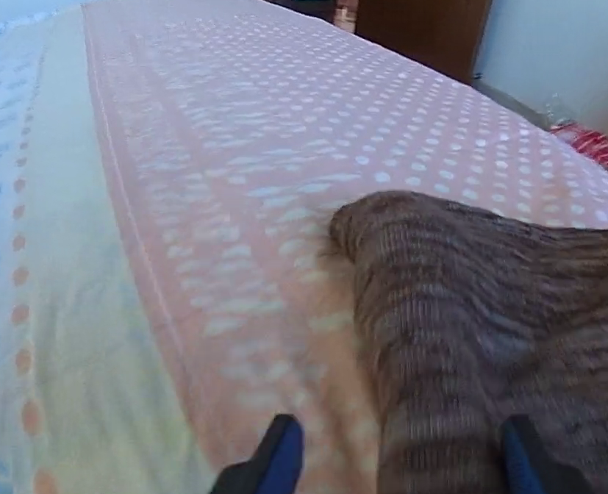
**which is nearer, pixel 524,113 or pixel 481,138**
That would be pixel 481,138.

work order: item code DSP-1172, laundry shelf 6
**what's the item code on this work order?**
the item code is DSP-1172.

**How far from the camera would you say the bed @ 279,118 is, in millimeters?**
Close to 361 millimetres.

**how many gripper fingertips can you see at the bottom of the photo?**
two of them

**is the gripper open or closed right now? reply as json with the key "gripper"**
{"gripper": "open"}

**How far do you reckon pixel 137,473 is from the bed @ 279,118, in millimeters?**
About 291 millimetres, straight-line.

**Camera-to-pixel 45,439 range, in millimeters?**
Depth: 140 millimetres.

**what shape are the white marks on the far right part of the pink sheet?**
round dots

